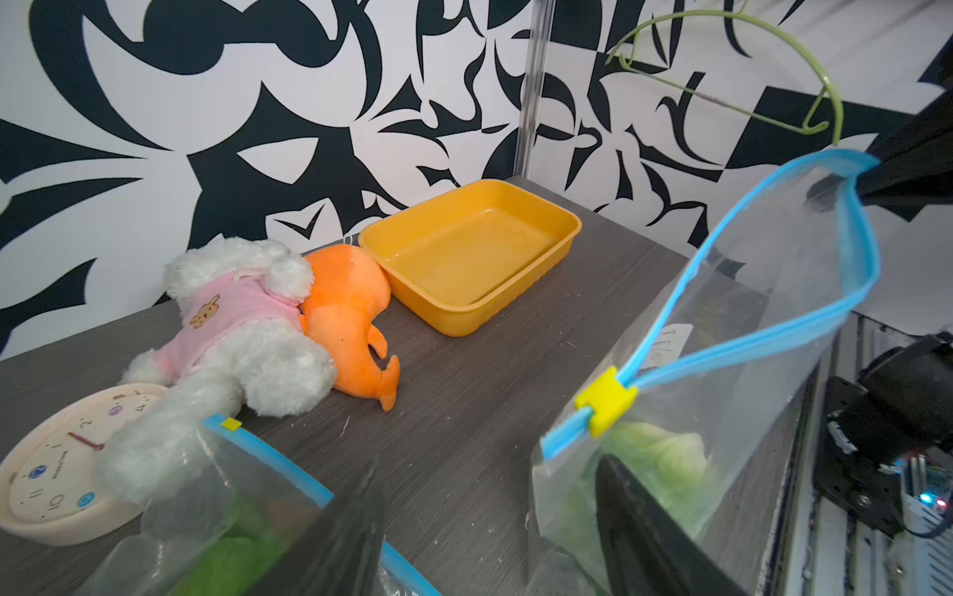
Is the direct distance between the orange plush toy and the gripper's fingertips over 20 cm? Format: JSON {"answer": true}
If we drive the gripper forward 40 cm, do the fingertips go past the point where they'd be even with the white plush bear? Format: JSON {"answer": true}
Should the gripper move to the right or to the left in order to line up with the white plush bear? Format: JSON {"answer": "left"}
